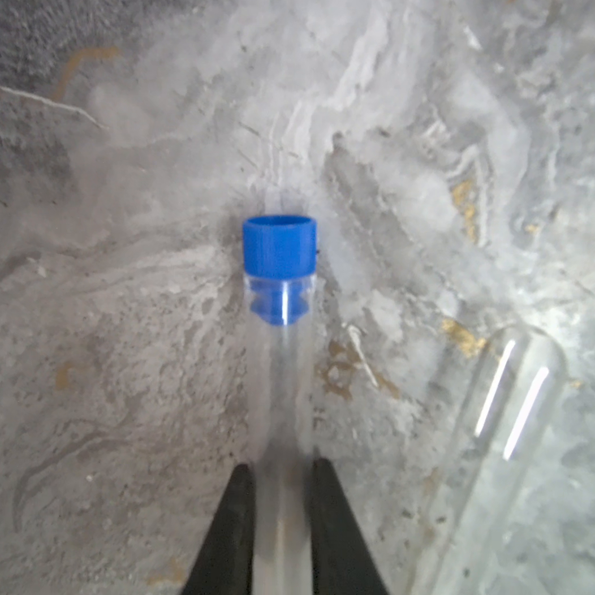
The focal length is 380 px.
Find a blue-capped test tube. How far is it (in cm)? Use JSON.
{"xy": [283, 459], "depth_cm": 9.4}
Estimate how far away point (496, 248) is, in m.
0.080
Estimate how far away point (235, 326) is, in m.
0.093
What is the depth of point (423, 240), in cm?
8.2
